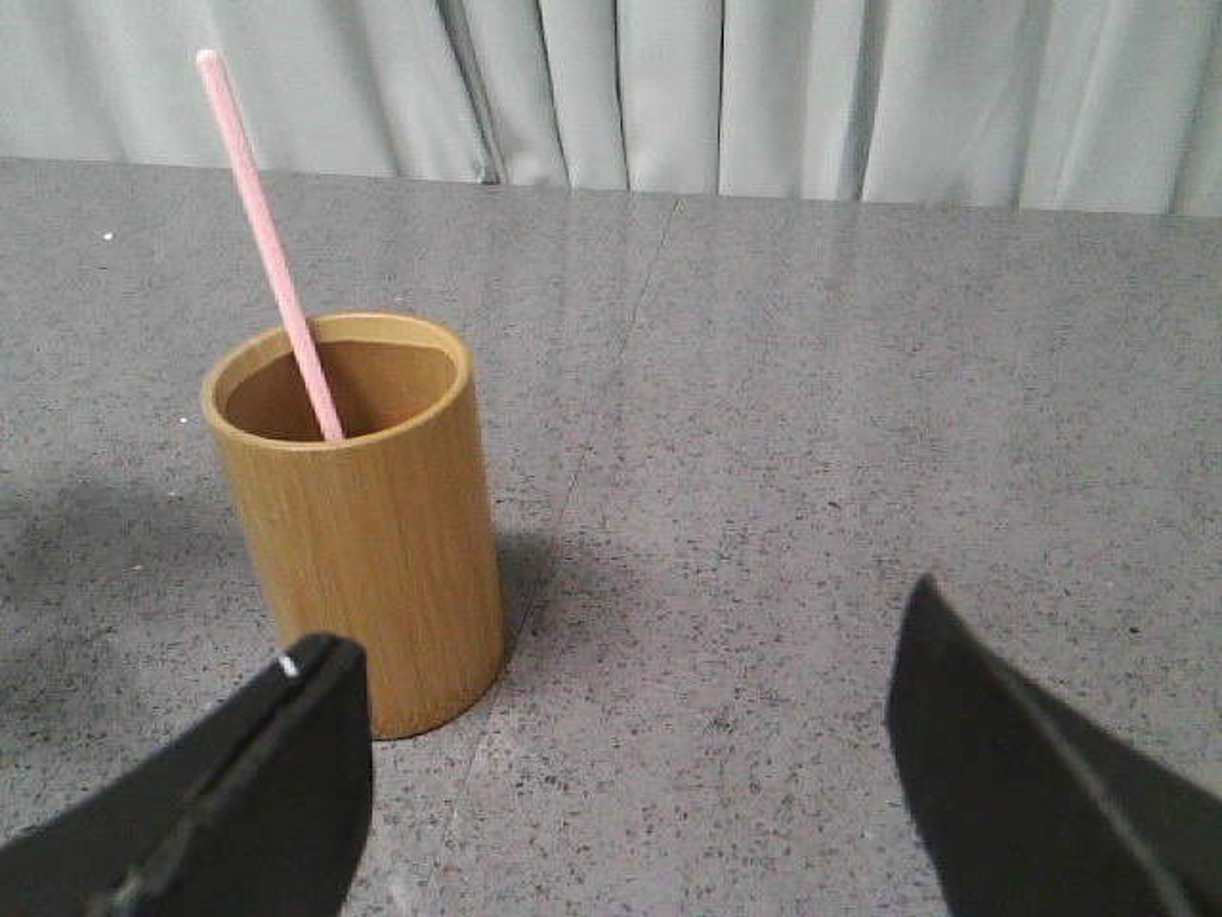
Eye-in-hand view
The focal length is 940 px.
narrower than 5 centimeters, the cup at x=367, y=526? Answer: no
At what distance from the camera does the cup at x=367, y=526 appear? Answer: 28.3 centimeters
